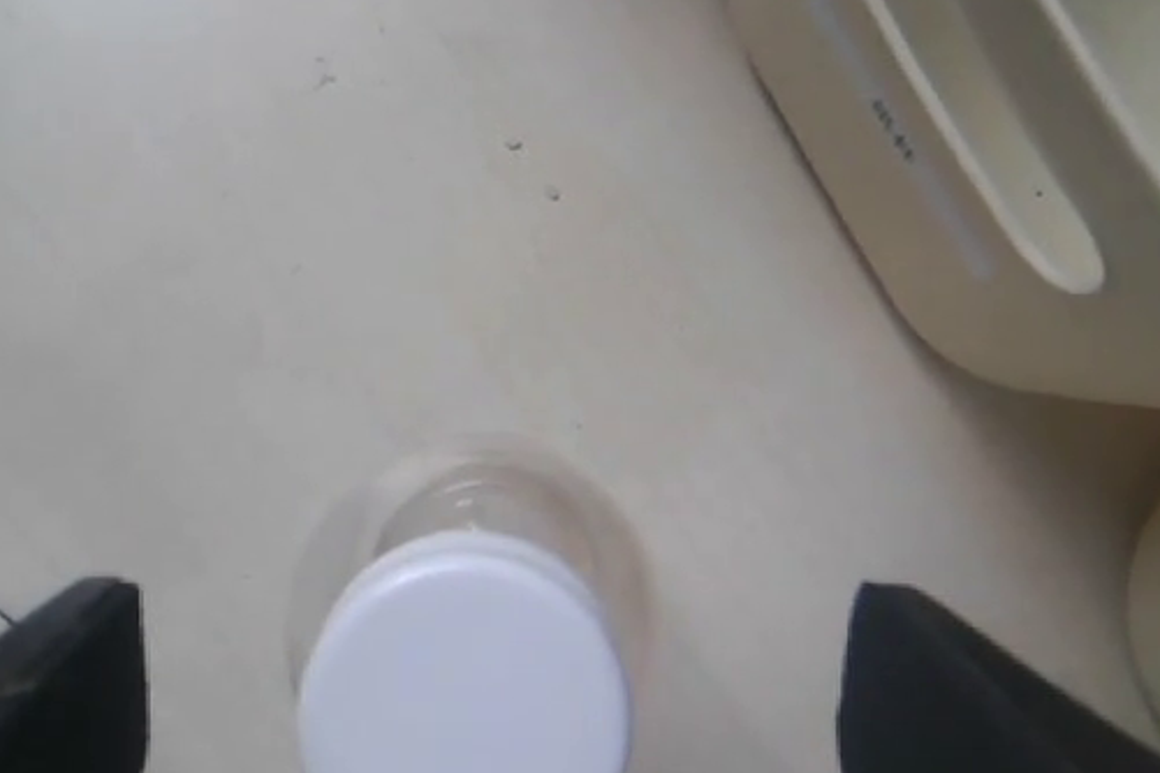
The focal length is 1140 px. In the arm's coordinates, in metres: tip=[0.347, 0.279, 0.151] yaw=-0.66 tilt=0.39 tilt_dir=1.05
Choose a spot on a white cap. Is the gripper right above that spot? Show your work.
White cap: pixel (461, 711)
Going straight down, the gripper lands at: (504, 639)
Error right in the picture: about -0.005 m
Error up in the picture: about -0.008 m
Picture right, in the arm's axes = (cos(yaw), sin(yaw)) = (cos(-0.66), sin(-0.66)) = (0.790, -0.613)
Picture up, in the arm's axes = (-sin(yaw), cos(yaw)) = (0.613, 0.790)
Move = error right * picture right + error up * picture up = -0.005 * (0.790, -0.613) + (-0.008) * (0.613, 0.790) = (-0.009, -0.003) m
Goal = tip + move = (0.347, 0.279) + (-0.009, -0.003) = (0.338, 0.276) m
Distance to move = sqrt((-0.009)^2 + (-0.003)^2) = 0.009 m
Lined up (within 0.02 m)? 0.009 < 0.02, so yes
